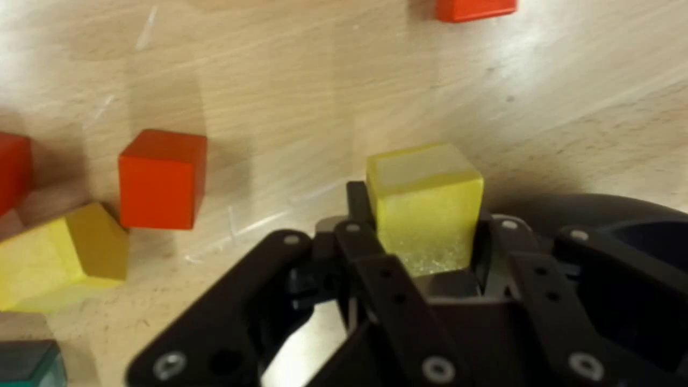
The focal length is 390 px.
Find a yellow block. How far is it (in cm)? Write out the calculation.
Pixel: (428, 209)
Endpoints: (417, 146), (441, 272)
Apparent size = sqrt((441 - 417)^2 + (272 - 146)^2) = 128 px
True size: about 4.7 cm
Distance from the camera = focal length * true size / apparent size = 390 * 4.7 / 128 = 14.3 cm
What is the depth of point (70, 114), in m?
0.170
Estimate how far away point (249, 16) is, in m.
0.163
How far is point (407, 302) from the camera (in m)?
0.084
